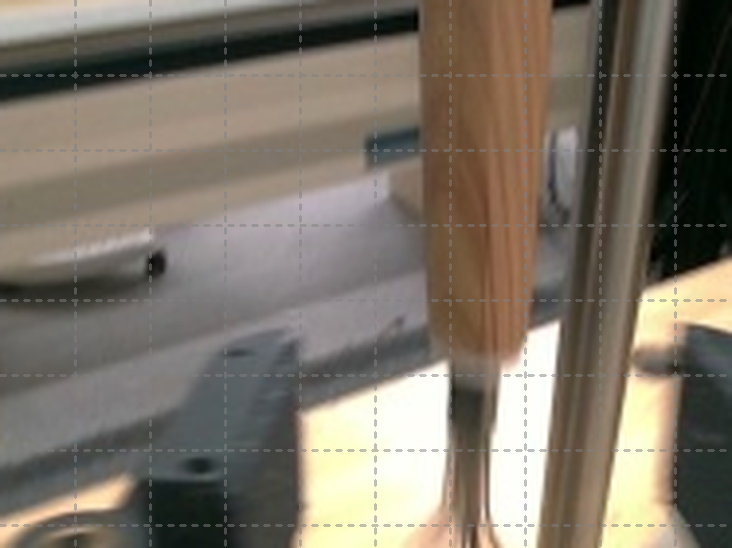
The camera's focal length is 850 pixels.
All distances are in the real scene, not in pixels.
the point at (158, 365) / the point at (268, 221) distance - 0.65 metres
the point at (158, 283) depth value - 1.99 metres
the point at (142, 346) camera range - 1.76 metres
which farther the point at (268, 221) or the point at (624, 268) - the point at (268, 221)
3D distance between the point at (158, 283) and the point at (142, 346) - 0.26 metres
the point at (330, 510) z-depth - 0.51 metres
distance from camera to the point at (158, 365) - 1.70 metres
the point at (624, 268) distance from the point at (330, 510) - 0.36 metres
